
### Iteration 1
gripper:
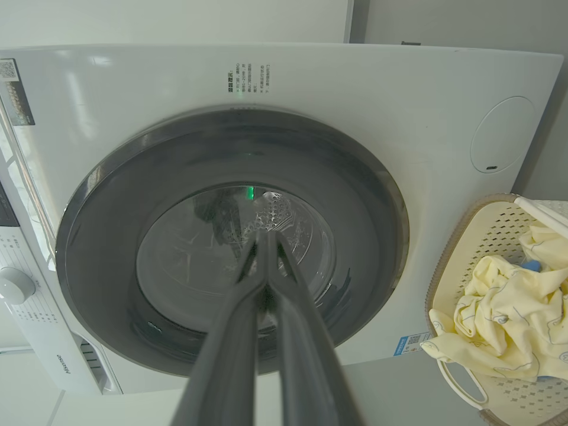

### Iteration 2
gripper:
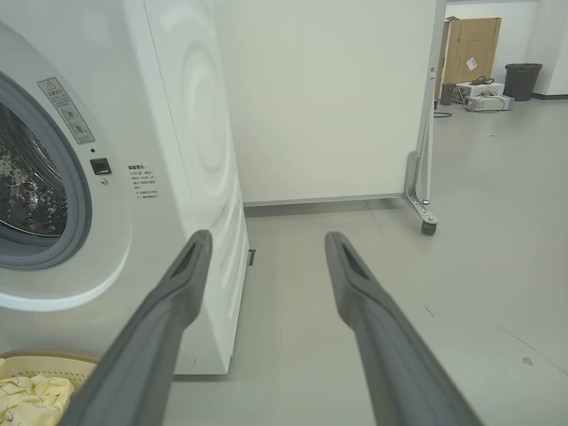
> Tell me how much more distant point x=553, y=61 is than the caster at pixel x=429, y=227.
1387 millimeters
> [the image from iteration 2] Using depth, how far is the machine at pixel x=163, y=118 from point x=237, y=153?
584 millimeters
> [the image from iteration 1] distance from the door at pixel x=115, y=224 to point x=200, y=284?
179 millimeters
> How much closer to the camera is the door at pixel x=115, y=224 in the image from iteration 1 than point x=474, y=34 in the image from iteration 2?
2028 millimeters
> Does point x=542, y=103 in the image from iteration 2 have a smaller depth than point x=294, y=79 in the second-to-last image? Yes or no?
no
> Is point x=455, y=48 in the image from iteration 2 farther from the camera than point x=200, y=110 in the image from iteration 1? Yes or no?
yes
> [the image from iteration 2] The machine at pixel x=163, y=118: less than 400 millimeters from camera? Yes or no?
yes
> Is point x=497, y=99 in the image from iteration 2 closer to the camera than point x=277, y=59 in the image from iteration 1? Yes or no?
no
